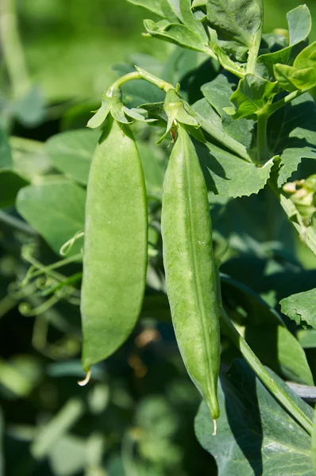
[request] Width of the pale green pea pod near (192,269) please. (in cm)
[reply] 1.2 cm.
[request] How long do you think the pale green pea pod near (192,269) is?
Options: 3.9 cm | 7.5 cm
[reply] 7.5 cm
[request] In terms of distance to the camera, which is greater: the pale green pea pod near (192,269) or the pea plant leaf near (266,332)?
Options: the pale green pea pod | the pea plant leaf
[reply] the pea plant leaf
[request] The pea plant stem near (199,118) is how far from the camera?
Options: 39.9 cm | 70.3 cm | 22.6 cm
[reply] 22.6 cm
